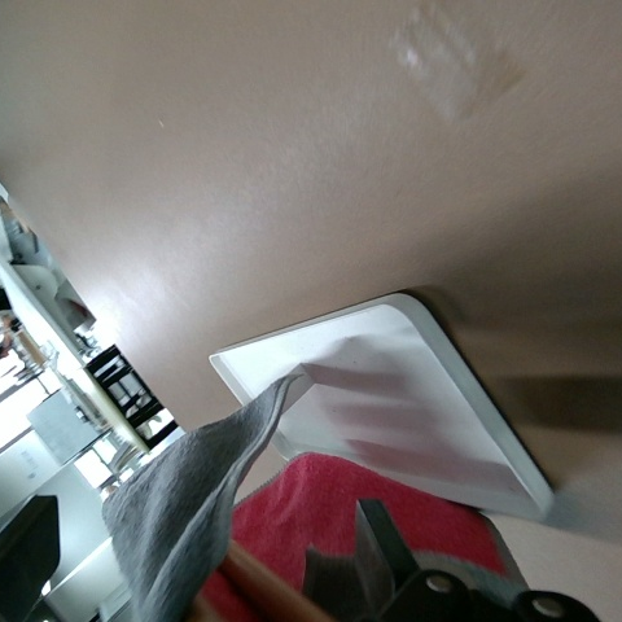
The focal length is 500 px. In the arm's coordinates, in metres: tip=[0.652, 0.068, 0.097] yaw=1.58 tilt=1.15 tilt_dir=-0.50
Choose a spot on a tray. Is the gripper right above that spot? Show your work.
Tray: pixel (430, 415)
Spot straight below the gripper: (209, 506)
Offset right in the picture ≈ 0.031 m
Offset up in the picture ≈ -0.034 m (measured in the arm's xy plane; from this camera angle, the point appears above the landing spot)
Picture right, in the arm's axes = (cos(yaw), sin(yaw)) = (cos(1.58), sin(1.58)) = (-0.009, 1.000)
Picture up, in the arm's axes = (-sin(yaw), cos(yaw)) = (-1.000, -0.009)
Move = offset right × picture right + offset up × picture up = 0.031 × (-0.009, 1.000) + (-0.034) × (-1.000, -0.009) = (0.034, 0.031) m
New position = tip + move = (0.652, 0.068) + (0.034, 0.031) = (0.686, 0.099) m
Distance to move = √(0.034² + 0.031²) = 0.046 m
Lined up (within 0.02 m)? 0.046 ≥ 0.02, so no
